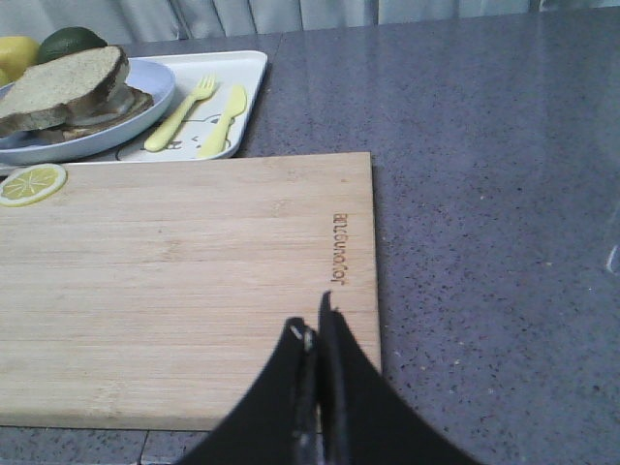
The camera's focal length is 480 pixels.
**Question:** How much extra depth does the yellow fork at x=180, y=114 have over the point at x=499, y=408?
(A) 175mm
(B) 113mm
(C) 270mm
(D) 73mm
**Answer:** (C) 270mm

